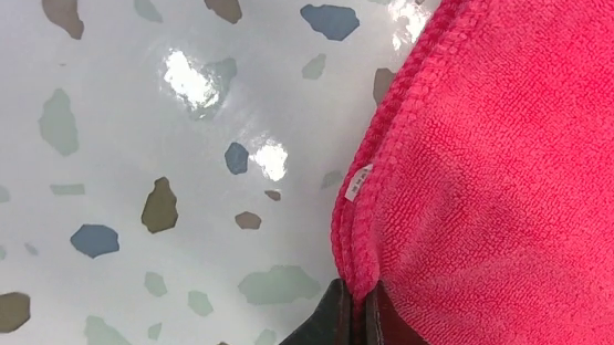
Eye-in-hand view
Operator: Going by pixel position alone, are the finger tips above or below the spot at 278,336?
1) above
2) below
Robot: 1
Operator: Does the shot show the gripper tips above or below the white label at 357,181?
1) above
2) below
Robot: 2
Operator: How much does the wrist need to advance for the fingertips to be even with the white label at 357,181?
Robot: 1.2 centimeters
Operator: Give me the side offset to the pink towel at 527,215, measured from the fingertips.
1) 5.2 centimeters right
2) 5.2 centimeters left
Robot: 1
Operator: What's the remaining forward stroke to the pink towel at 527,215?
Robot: 1.0 centimeters
